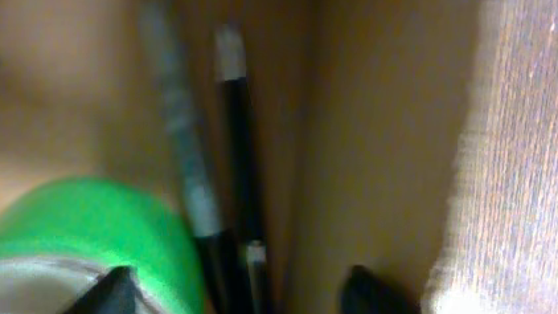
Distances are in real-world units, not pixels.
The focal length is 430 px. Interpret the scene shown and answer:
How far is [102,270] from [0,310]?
2.4cm

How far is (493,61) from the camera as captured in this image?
171mm

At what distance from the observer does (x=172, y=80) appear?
0.15 meters

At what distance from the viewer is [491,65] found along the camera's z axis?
171 mm

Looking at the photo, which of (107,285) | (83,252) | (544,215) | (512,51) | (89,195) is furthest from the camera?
(544,215)

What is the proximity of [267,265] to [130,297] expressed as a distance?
97mm

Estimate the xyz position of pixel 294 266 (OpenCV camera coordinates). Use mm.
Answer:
(6, 46, 183)

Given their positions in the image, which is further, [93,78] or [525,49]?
[525,49]

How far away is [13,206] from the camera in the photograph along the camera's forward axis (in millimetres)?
152

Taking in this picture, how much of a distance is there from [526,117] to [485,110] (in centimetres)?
1.9

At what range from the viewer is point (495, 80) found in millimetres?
173

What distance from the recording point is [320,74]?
0.16 metres

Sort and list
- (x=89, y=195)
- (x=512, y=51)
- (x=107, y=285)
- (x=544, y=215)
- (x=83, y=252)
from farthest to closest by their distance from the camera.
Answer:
(x=544, y=215)
(x=512, y=51)
(x=89, y=195)
(x=83, y=252)
(x=107, y=285)

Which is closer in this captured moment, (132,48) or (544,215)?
(132,48)

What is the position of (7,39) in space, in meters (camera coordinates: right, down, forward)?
(-0.095, -0.041, 0.140)

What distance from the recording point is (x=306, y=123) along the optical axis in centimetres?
16.8

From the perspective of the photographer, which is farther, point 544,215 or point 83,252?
point 544,215

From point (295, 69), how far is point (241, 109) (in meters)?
0.03

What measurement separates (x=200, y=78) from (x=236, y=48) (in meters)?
0.02

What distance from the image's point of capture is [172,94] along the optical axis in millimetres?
153

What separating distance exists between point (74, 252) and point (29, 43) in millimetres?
79

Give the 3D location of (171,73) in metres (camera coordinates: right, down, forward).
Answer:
(-0.039, -0.030, 0.151)

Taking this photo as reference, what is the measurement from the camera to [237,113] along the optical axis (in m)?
0.16
